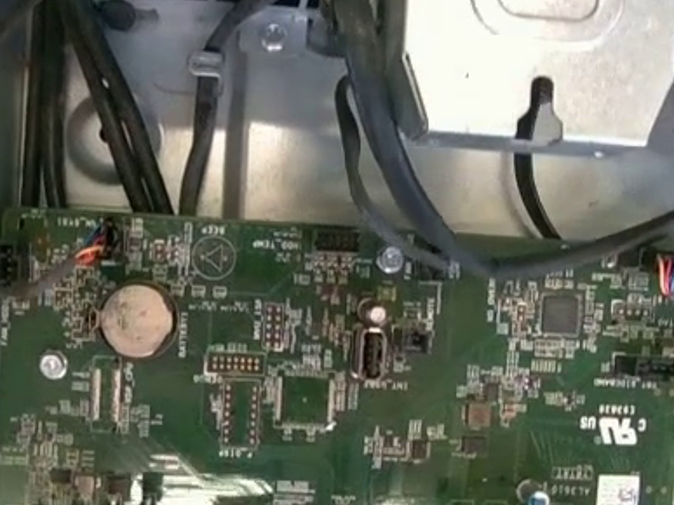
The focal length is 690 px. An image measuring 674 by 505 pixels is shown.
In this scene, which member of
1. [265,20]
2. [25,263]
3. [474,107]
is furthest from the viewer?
[265,20]

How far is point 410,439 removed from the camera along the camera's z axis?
0.658ft

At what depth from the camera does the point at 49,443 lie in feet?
0.615

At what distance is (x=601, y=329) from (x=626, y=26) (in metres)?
0.108

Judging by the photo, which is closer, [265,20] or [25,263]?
[25,263]

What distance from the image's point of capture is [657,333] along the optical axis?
0.212 m

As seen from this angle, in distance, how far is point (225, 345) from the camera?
0.641 ft

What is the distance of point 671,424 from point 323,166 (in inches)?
5.15

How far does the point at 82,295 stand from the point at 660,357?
16.6cm

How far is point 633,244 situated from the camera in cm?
20.1

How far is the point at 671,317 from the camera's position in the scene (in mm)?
212

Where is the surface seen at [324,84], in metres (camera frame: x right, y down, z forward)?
(-0.004, -0.051, 0.216)

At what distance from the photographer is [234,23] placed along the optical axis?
0.204 metres

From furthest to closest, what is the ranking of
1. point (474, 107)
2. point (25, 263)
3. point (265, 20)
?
1. point (265, 20)
2. point (25, 263)
3. point (474, 107)

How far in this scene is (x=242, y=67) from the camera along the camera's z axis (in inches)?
8.41

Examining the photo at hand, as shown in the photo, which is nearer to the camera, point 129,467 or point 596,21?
point 596,21

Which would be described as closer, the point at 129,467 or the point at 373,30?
the point at 373,30

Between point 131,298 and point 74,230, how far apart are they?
0.026 m

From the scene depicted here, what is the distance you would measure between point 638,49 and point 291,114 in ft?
0.364

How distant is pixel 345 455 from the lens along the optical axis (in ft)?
0.650

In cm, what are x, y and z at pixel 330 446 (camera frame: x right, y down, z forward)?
(-0.2, 5.7, 19.8)

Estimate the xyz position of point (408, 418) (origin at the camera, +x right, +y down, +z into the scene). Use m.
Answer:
(0.021, 0.049, 0.201)

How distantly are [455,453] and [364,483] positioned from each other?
0.092 ft
